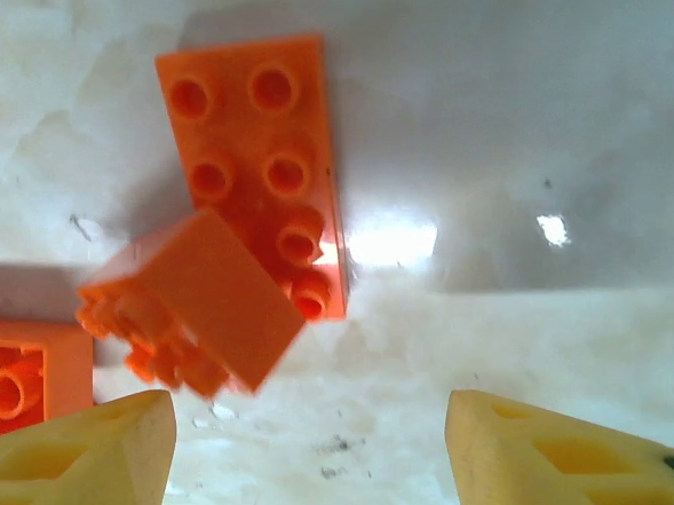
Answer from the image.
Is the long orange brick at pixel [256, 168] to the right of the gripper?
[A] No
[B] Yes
A
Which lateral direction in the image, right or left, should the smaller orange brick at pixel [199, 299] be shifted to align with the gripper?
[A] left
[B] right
B
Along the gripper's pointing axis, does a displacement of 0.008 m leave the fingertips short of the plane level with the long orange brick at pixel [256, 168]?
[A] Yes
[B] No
A
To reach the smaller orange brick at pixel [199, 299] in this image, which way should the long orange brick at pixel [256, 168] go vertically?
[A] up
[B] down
B
